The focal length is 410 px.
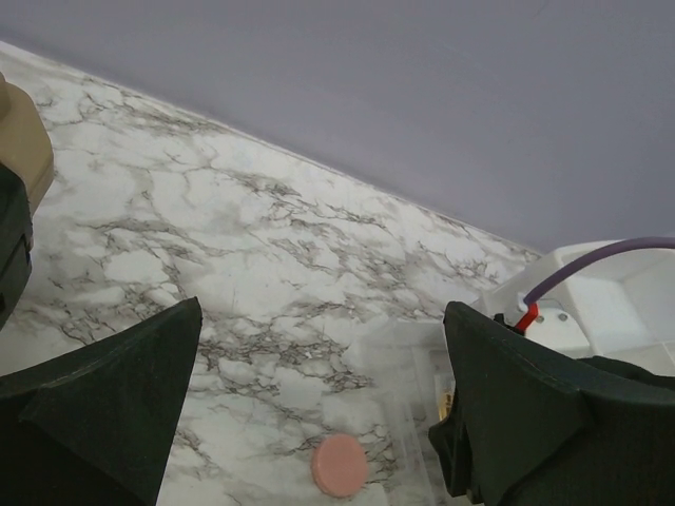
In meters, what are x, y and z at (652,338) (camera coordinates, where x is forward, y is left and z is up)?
(0.426, -0.325, -0.084)

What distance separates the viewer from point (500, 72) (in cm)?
53.1

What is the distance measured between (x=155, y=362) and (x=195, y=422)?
11.70 inches

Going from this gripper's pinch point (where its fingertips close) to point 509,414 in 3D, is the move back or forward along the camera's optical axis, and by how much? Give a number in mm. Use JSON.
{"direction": "back", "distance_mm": 55}

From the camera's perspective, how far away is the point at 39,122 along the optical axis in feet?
0.799

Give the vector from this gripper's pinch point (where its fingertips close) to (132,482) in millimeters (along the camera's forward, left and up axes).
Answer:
(-49, 44, -36)

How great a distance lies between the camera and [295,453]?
400 mm

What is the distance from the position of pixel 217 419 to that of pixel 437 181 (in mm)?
496

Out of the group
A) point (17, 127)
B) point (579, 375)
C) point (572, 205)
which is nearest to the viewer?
point (579, 375)

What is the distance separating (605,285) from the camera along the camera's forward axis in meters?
0.448

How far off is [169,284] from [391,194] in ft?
1.306

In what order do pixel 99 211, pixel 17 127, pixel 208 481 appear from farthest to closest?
pixel 99 211 > pixel 208 481 > pixel 17 127

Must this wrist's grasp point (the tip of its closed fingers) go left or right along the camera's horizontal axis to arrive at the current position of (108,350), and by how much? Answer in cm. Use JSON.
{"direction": "left", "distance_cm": 4.8}

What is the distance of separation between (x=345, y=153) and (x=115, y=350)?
0.578m

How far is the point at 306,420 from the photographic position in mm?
422

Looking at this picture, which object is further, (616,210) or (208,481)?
(616,210)

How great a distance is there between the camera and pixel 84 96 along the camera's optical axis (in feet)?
1.632

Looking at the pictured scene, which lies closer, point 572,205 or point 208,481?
point 208,481

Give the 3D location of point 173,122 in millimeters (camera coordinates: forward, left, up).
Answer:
(544, 222, 179)

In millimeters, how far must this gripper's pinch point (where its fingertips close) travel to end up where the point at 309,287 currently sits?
365

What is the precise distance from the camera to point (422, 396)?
508mm

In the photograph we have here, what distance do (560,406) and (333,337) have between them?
427mm

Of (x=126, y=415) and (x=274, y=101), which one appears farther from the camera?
(x=274, y=101)

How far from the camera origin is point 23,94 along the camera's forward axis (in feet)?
0.797

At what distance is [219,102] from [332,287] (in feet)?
0.982

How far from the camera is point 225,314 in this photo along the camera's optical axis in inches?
17.27

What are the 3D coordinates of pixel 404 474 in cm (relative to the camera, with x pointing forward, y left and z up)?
(44.3, -6.8, -23.4)
